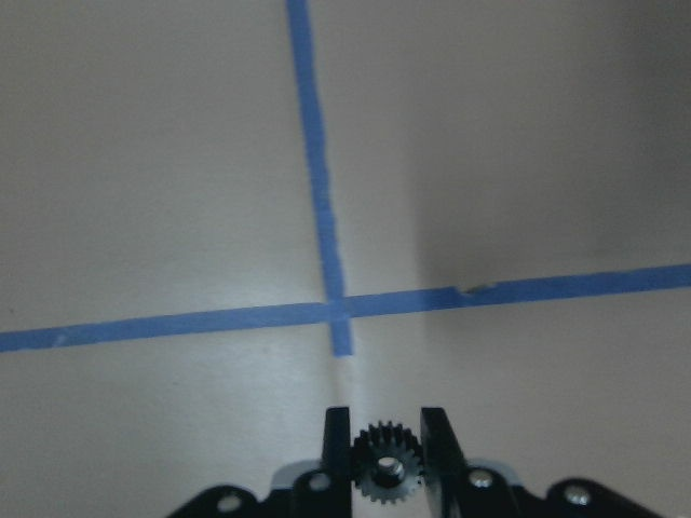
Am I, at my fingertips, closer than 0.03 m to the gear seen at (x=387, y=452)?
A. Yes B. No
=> A.
